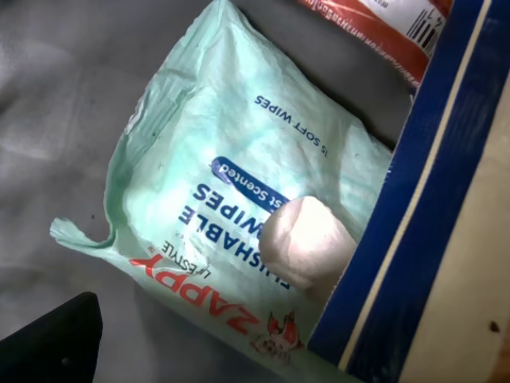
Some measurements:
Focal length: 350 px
What movement along the gripper's own three axes takes its tips to the teal packet? No need to be exact.
=> Right 0.00 m, up 0.05 m and forward 0.01 m
